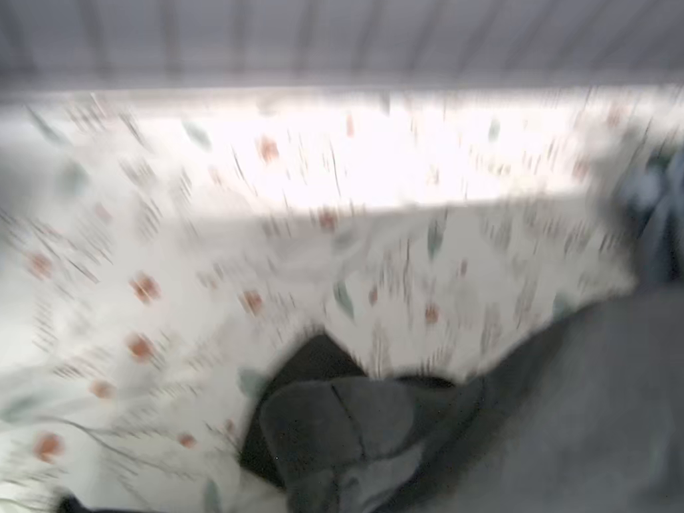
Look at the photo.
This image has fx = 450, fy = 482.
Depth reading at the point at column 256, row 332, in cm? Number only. 31.2
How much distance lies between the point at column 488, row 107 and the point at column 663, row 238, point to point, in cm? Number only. 18.8
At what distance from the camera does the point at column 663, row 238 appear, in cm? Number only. 39.6
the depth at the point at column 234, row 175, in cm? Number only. 36.0
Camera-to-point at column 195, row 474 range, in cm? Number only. 26.4
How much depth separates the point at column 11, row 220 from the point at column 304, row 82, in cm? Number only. 14.2
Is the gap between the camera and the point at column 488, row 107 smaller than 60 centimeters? yep
